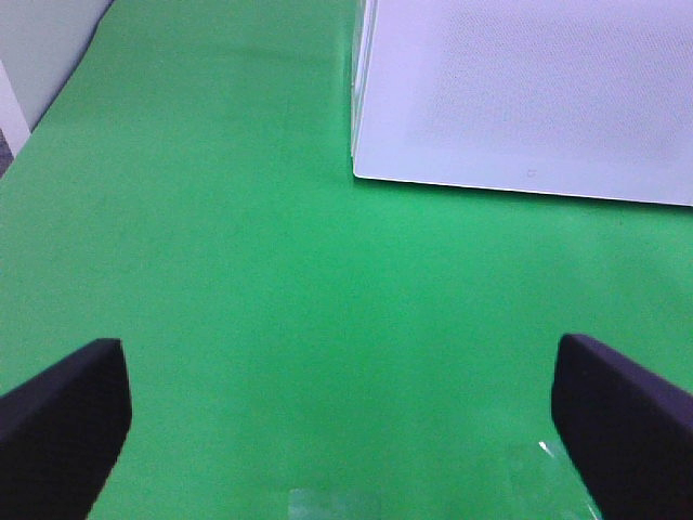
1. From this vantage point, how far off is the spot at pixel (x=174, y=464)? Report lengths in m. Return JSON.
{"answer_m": 0.342}
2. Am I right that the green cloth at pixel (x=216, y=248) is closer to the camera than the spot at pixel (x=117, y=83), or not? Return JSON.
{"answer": true}
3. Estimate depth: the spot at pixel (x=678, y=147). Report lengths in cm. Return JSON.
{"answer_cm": 47.4}
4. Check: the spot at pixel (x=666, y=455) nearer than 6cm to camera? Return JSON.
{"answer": false}
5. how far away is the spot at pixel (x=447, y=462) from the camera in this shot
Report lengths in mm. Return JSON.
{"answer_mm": 353}
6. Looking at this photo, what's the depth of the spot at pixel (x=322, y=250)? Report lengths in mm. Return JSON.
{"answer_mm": 467}
